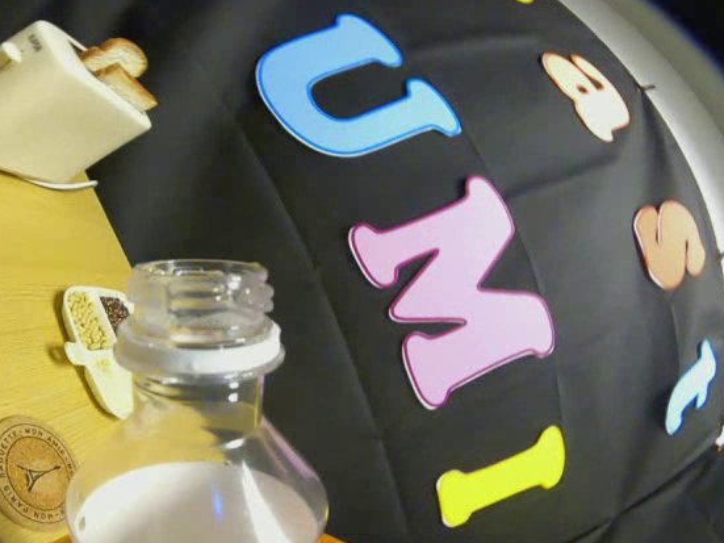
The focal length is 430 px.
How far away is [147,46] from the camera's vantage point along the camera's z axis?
2.111ft

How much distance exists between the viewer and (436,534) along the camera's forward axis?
705mm

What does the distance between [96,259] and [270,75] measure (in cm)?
47.4

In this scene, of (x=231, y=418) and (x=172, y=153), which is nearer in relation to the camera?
(x=231, y=418)

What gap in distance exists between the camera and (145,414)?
0.074 m

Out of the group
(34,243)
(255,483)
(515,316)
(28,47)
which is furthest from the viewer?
(515,316)

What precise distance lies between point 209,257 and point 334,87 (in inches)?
15.93

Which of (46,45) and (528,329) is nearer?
(46,45)

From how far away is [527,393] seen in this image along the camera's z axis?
736 mm

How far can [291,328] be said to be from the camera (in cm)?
66.5

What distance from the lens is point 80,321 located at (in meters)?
0.314

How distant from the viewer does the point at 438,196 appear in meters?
0.713

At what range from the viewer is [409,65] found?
72.1 cm

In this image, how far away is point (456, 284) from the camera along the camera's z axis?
2.339 ft

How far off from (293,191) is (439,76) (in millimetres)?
394

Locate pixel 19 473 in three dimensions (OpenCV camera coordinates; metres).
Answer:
(-0.190, 0.131, 0.161)

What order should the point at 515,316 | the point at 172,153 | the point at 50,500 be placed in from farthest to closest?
the point at 515,316
the point at 172,153
the point at 50,500

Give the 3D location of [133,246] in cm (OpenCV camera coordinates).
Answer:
(-36.1, -5.7, 62.6)

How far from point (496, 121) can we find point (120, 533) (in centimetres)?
84.7

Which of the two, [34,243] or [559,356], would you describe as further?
[559,356]

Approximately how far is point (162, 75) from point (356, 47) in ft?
1.159

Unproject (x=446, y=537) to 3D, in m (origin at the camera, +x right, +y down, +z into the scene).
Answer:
(0.225, 0.575, 0.710)

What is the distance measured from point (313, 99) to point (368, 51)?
17.2 cm
